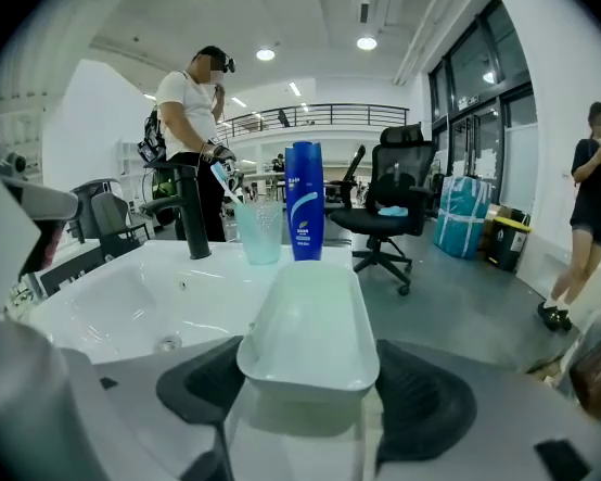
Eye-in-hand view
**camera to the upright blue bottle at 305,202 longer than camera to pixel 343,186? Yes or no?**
no

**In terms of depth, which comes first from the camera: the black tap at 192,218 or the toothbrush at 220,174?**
the toothbrush

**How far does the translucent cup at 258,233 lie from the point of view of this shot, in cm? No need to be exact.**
24 cm

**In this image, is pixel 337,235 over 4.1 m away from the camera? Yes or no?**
no

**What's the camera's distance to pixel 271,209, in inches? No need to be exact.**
9 in

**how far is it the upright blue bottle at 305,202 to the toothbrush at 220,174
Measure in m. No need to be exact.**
0.15 m

